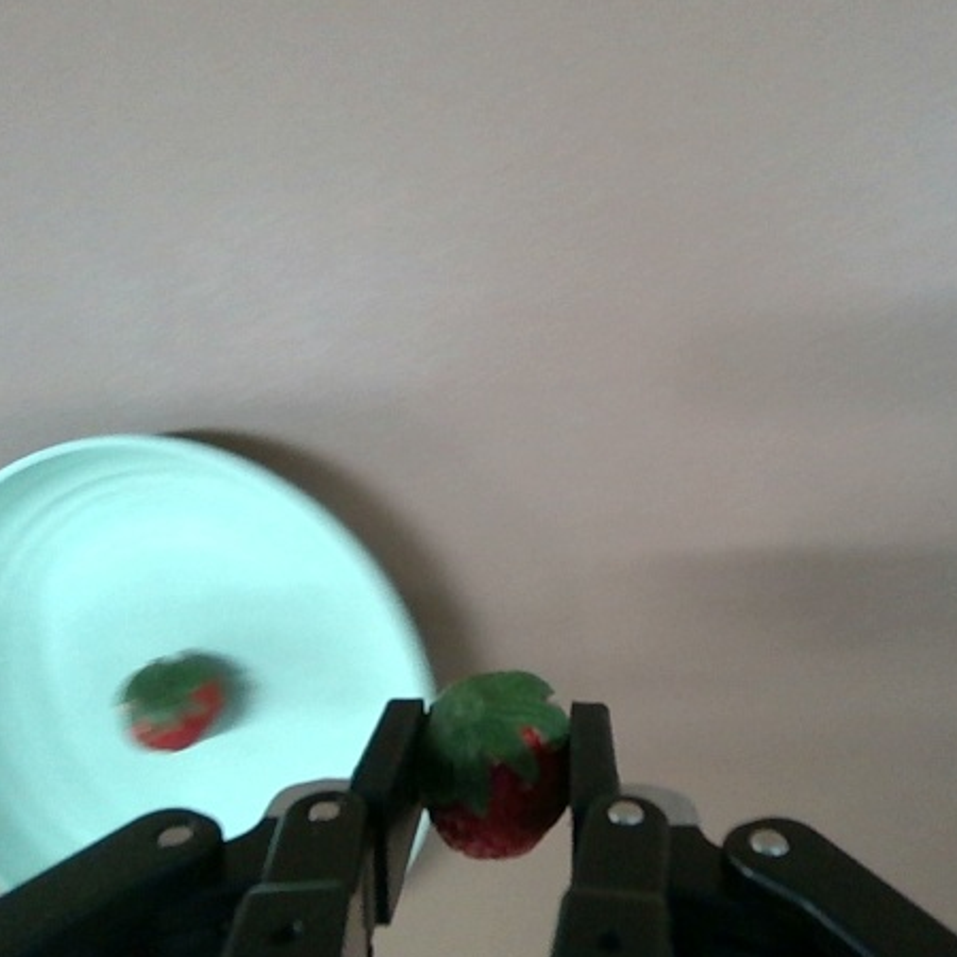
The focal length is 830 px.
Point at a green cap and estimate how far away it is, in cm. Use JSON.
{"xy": [490, 758], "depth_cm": 13.9}
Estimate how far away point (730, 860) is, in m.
0.109
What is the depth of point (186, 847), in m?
0.107
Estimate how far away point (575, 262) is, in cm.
26.3
